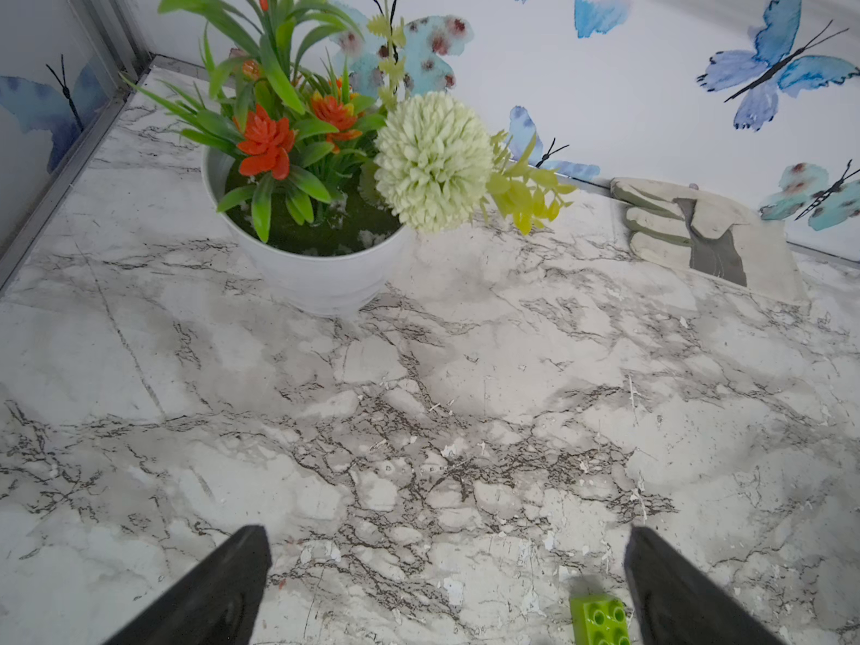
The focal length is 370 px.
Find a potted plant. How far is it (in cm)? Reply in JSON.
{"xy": [332, 169], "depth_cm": 20.2}
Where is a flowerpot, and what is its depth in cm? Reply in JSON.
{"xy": [328, 284], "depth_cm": 22.9}
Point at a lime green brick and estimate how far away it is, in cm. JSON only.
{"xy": [597, 612], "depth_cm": 25.6}
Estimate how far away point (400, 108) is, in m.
0.185
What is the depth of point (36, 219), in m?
0.312
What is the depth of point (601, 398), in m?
0.345
